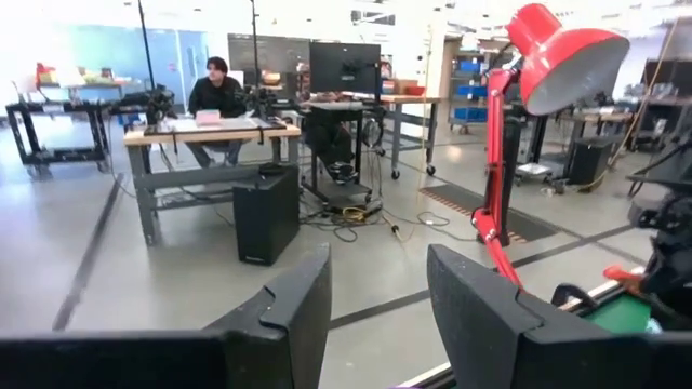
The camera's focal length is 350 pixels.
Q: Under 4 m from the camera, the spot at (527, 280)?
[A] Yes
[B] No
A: A
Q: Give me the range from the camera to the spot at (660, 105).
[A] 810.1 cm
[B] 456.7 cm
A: B
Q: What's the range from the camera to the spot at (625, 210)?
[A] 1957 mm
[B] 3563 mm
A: B
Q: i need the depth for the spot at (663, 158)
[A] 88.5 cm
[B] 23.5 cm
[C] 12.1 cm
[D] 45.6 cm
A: D
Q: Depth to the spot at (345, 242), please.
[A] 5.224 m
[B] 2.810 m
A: B
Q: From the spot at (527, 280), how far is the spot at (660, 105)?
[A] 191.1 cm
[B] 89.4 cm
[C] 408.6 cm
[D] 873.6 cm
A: C
